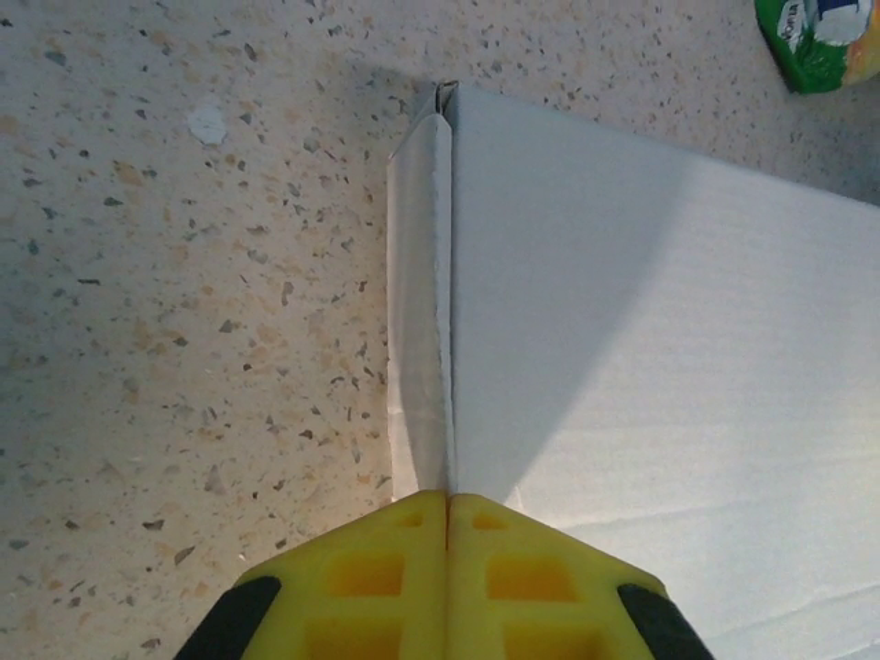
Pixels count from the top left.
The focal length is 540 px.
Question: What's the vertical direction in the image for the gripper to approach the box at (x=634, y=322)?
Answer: Up

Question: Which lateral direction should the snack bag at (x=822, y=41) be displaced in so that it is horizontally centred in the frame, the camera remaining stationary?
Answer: Left

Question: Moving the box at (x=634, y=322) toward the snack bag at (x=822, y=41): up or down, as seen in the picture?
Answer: Up

